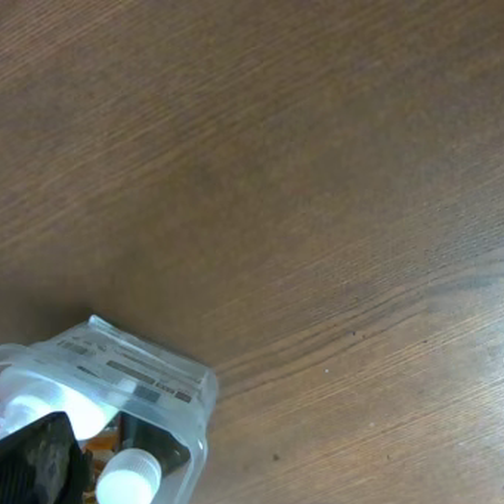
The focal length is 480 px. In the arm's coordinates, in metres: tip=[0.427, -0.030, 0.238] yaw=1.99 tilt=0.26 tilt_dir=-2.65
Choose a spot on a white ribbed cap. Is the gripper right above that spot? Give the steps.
White ribbed cap: at (127, 485)
Going straight down, the gripper lands at: (314, 254)
Offset right in the picture ≈ -0.101 m
Offset up in the picture ≈ -0.113 m
Picture right, in the arm's axes = (cos(yaw), sin(yaw)) = (cos(1.99), sin(1.99)) = (-0.407, 0.913)
Picture up, in the arm's axes = (-sin(yaw), cos(yaw)) = (-0.913, -0.407)
Move = offset right * picture right + offset up * picture up = -0.101 * (-0.407, 0.913) + (-0.113) * (-0.913, -0.407) = (0.144, -0.046) m
Target = tip + move = (0.427, -0.030) + (0.144, -0.046) = (0.571, -0.076) m
Distance to move = sqrt(0.144^2 + (-0.046)^2) = 0.151 m
Lined up (within 0.02 m)? 0.151 >= 0.02, so no
